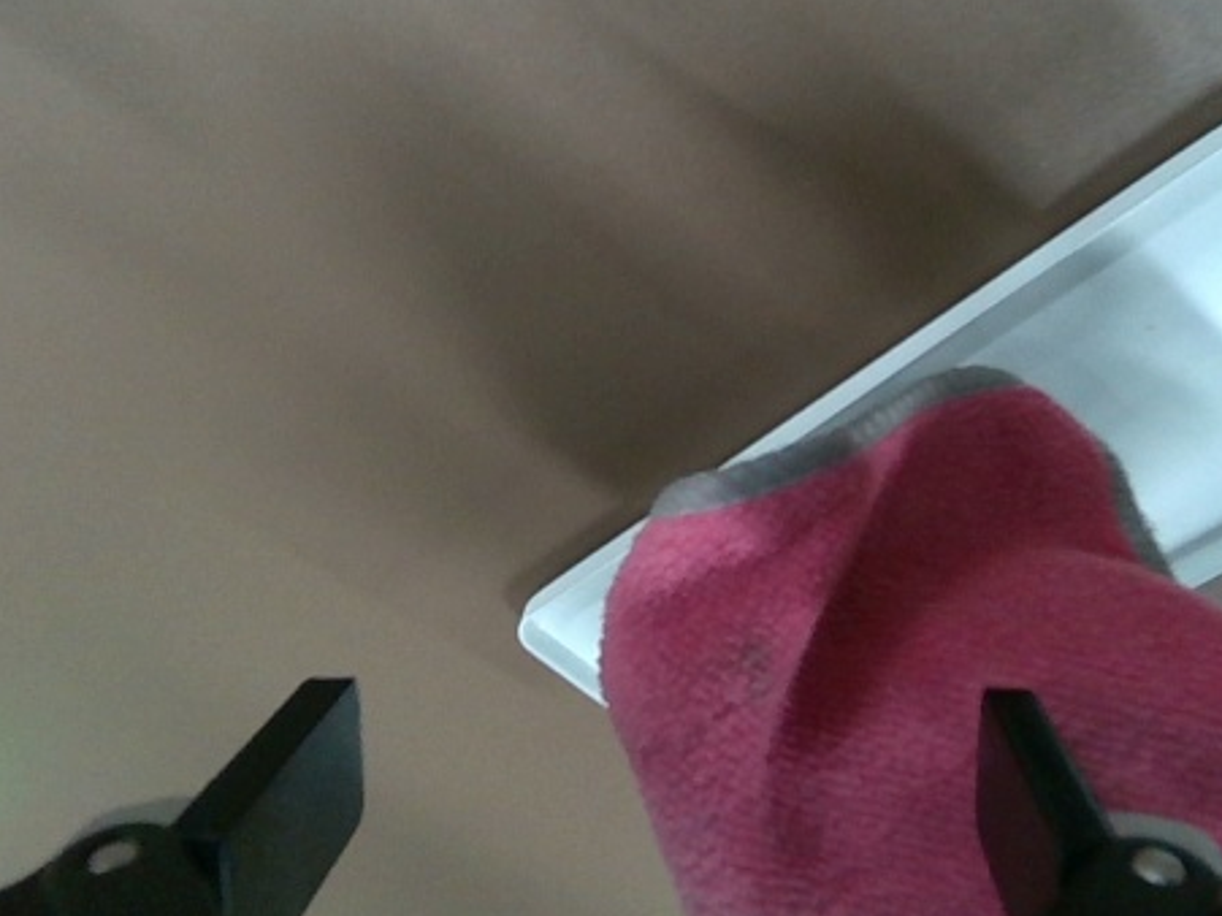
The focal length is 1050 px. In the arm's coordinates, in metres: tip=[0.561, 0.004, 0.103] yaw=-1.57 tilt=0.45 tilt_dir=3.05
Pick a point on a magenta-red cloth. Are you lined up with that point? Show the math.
Magenta-red cloth: pixel (811, 635)
Going straight down, the gripper lands at: (693, 539)
Offset right in the picture ≈ 0.023 m
Offset up in the picture ≈ -0.007 m
Picture right, in the arm's axes = (cos(yaw), sin(yaw)) = (cos(-1.57), sin(-1.57)) = (0.001, -1.000)
Picture up, in the arm's axes = (-sin(yaw), cos(yaw)) = (1.000, 0.001)
Move = offset right × picture right + offset up × picture up = 0.023 × (0.001, -1.000) + (-0.007) × (1.000, 0.001) = (-0.007, -0.023) m
Goal = tip + move = (0.561, 0.004) + (-0.007, -0.023) = (0.554, -0.019) m
Length of the move = √((-0.007)² + (-0.023)²) = 0.024 m
Lined up (within 0.02 m)? 0.024 ≥ 0.02, so no
